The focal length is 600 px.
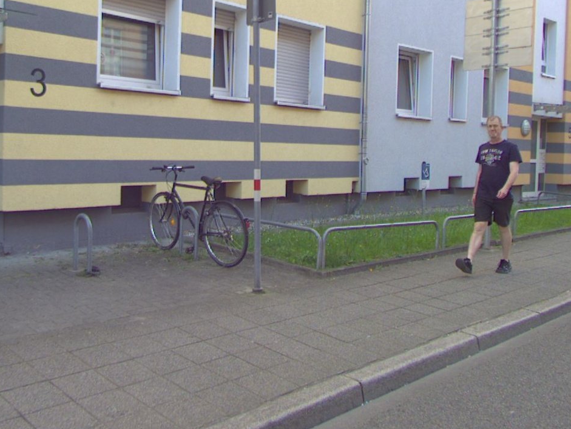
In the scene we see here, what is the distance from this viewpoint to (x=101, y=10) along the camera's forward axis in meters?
6.82

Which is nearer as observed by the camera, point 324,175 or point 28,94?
point 28,94

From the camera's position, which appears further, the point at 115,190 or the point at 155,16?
the point at 155,16

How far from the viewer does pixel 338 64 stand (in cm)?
1052

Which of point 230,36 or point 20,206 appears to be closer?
point 20,206

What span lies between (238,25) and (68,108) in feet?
10.7

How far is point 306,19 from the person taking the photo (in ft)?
32.0

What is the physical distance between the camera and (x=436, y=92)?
42.3ft

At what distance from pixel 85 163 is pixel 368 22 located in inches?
242

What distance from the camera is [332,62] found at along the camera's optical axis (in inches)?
408

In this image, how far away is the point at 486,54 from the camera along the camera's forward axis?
903 cm

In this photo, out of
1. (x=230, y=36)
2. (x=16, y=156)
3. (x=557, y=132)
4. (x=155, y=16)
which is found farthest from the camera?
(x=557, y=132)

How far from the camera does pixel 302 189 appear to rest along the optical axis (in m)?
10.3

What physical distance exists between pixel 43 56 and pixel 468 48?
6.15 metres

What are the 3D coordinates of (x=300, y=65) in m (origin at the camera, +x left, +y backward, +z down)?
(-0.25, -10.18, -2.42)

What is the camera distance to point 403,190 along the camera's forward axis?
505 inches

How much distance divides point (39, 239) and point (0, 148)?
114 cm

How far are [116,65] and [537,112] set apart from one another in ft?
43.0

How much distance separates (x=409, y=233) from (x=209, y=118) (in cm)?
328

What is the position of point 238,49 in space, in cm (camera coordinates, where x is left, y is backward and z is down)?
(72, -897, -240)

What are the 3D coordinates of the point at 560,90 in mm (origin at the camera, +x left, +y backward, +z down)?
(-7358, -17401, -3286)

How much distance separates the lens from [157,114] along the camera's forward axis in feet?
25.0

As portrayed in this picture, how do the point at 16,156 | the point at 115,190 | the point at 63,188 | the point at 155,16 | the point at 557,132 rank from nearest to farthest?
the point at 16,156 → the point at 63,188 → the point at 115,190 → the point at 155,16 → the point at 557,132
